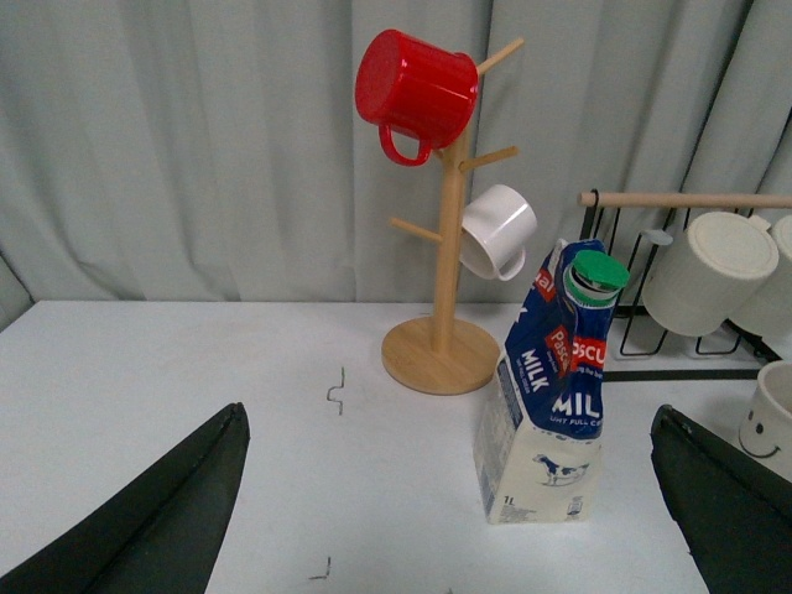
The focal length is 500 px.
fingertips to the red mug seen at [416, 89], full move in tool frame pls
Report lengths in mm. Right: 6 millimeters, up: 27 millimeters, forward: 298 millimeters
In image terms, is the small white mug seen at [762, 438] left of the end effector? No
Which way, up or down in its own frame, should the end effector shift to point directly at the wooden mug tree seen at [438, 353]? Down
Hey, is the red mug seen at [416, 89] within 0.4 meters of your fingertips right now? Yes
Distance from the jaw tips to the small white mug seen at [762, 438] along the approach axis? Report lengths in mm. 190 millimeters
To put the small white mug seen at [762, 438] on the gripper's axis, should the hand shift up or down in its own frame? Down
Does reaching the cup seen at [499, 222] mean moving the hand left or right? Right
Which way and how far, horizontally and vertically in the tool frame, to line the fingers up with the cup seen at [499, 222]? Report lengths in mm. Right: 88 millimeters, down: 94 millimeters
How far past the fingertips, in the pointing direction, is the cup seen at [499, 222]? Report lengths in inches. 14.2 inches
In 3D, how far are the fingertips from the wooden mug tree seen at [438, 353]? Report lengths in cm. 42.4 centimeters
